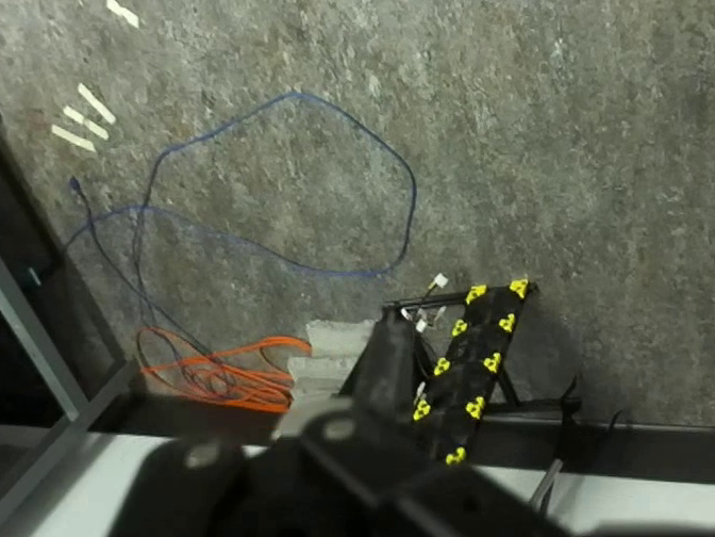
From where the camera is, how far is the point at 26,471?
2.141 m

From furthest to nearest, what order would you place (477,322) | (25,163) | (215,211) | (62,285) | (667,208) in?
(62,285) → (25,163) → (215,211) → (477,322) → (667,208)

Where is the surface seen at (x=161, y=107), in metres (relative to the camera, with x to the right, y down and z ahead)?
(-0.435, -0.365, 1.831)

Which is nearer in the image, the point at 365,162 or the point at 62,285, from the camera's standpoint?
the point at 365,162

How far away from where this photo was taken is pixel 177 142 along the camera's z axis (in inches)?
73.90

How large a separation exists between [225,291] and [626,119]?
1.157 metres

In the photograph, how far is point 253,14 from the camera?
1.589 metres

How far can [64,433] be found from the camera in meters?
2.234

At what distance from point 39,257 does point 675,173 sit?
170.0 cm

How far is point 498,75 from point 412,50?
0.570ft

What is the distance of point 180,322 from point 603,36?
4.678ft

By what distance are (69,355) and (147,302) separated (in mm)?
320

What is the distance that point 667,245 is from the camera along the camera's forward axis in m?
1.482

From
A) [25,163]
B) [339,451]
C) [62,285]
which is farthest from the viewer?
[62,285]

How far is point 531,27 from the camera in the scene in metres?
1.357

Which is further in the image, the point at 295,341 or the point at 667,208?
the point at 295,341

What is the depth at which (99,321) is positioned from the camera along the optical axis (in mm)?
2414

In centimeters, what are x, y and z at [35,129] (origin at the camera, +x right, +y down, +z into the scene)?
(-78.3, -34.5, 204.9)

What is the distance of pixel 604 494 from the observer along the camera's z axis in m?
1.615

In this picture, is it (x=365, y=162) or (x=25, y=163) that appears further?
(x=25, y=163)

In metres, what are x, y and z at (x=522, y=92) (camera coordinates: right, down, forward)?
(0.310, -0.331, 1.432)

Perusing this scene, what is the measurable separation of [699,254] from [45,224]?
1697 mm

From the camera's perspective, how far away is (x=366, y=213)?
175.9 cm
